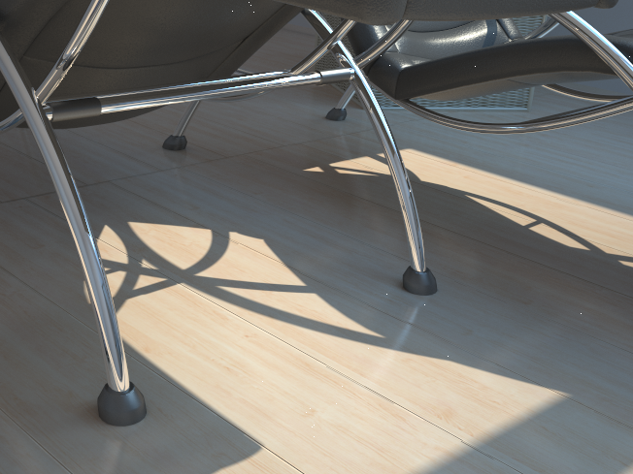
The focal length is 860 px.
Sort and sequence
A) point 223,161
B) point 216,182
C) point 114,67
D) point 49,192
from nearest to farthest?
point 114,67
point 49,192
point 216,182
point 223,161

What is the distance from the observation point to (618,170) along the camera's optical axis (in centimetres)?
288

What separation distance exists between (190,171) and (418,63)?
779mm

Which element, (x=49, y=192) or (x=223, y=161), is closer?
(x=49, y=192)

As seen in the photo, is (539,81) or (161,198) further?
(161,198)

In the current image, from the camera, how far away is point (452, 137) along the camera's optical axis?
10.2 feet

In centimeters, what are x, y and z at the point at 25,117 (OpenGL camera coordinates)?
(-45, 19, -131)

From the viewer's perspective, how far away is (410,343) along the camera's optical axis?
1.62 meters

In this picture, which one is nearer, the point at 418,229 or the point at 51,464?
the point at 51,464

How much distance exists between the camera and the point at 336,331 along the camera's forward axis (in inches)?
64.6

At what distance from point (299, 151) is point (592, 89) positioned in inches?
74.4

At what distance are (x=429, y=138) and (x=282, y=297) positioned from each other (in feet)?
4.83

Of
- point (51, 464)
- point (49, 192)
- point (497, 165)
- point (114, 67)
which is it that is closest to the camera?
point (51, 464)

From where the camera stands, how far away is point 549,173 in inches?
109

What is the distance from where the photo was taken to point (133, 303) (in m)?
1.67

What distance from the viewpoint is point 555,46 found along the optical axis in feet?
5.85

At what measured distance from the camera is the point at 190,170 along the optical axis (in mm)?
2499

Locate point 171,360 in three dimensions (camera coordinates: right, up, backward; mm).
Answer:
(-252, -213, -1488)

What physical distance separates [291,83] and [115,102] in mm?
417

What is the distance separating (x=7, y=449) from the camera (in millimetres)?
1219

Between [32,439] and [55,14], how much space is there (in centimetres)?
70

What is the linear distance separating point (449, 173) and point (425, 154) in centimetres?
20

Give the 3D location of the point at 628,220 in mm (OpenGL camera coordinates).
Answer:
(855, 46, -2401)
